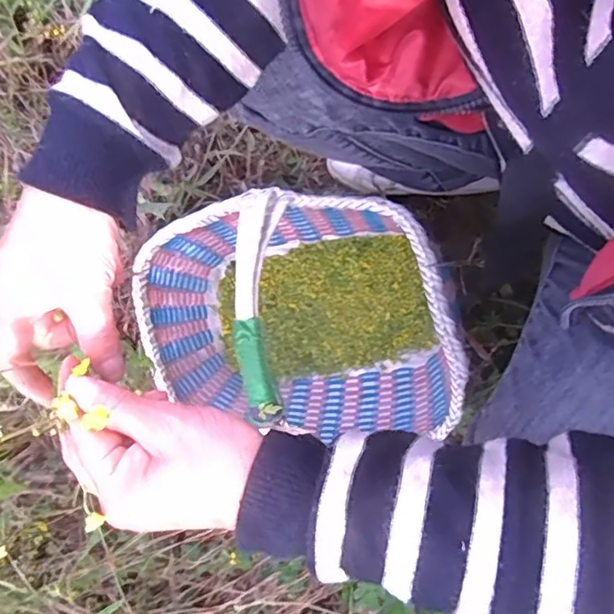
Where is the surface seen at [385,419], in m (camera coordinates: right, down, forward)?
(0.084, 0.121, 0.609)

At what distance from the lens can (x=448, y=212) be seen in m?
0.68

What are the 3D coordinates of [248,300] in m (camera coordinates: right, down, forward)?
(-0.048, -0.006, 0.468)

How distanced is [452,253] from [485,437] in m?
0.35

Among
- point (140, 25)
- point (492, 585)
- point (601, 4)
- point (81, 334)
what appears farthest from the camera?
point (81, 334)

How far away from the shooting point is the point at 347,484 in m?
0.24

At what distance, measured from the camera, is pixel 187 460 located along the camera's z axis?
0.25 m

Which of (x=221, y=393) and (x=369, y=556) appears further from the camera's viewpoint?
(x=221, y=393)

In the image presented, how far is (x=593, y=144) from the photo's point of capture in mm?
215

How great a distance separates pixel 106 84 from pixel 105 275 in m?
0.09

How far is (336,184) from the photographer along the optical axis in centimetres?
71.7

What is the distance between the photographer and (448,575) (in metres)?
0.23

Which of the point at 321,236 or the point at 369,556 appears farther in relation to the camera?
the point at 321,236

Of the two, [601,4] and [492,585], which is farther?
[492,585]

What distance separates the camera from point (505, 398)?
1.153 ft

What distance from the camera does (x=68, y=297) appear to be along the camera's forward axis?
0.29 meters

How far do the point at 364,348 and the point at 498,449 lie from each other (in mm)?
406

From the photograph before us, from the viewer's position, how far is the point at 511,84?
23.7 cm

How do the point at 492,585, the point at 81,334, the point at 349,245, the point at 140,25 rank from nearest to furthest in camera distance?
the point at 492,585 < the point at 140,25 < the point at 81,334 < the point at 349,245

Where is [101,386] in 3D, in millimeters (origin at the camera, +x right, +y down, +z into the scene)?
(-98, 38, 269)

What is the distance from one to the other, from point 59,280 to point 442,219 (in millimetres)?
500

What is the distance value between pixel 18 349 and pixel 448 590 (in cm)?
24.0

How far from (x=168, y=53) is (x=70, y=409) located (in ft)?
0.57
